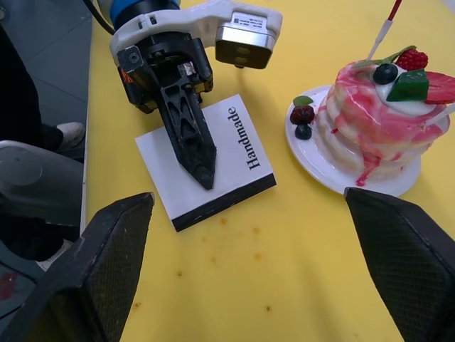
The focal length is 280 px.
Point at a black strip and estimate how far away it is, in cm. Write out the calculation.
Position in the image: (252, 189)
Endpoints: (174, 226), (274, 178)
Size in pixels = √((274 − 174)² + (226 − 178)²) = 111 px
Actual size ≈ 8.4 cm
Distance = focal length × actual size / size in pixels = 280 × 8.4 / 111 = 21.2 cm
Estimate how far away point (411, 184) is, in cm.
23.0
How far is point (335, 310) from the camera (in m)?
0.19
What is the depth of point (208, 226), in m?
0.20
